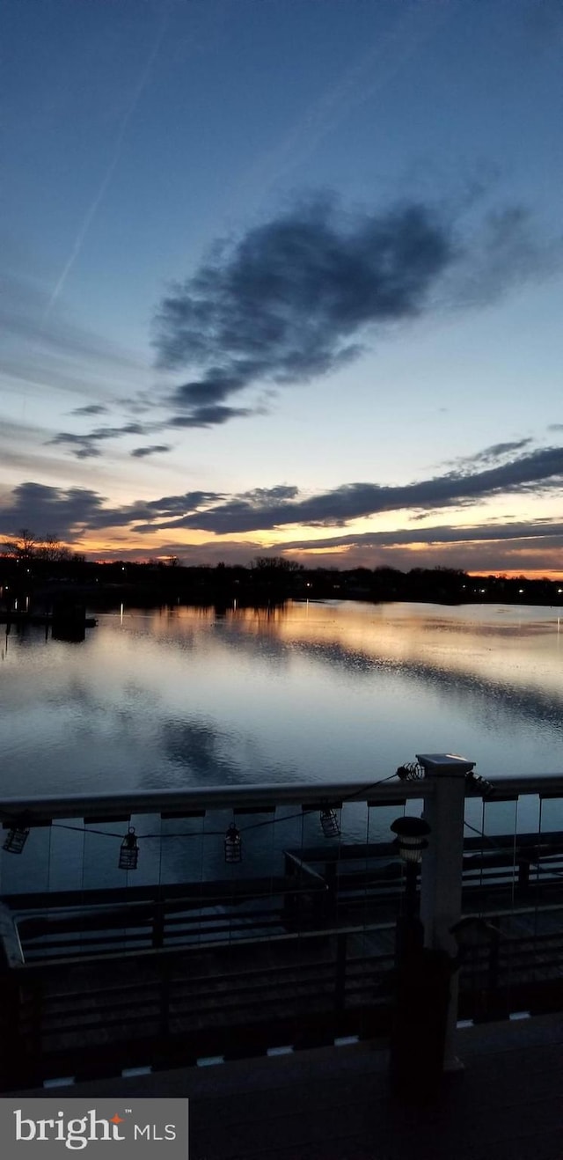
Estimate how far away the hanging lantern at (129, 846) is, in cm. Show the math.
Opposite edges: (132, 826), (127, 871)
Actual size ≈ 21.4 cm
Size in pixels = sqrt((132 - 127)^2 + (871 - 826)^2) = 45 px
Focal length ≈ 730 px
Distance = focal length * actual size / size in pixels = 730 * 21.4 / 45 = 347.2 cm
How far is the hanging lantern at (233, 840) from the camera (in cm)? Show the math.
Opposite edges: (233, 822), (233, 863)
Actual size ≈ 20.4 cm
Size in pixels = 863 - 822 = 41 px
Distance = focal length * actual size / size in pixels = 730 * 20.4 / 41 = 363.2 cm
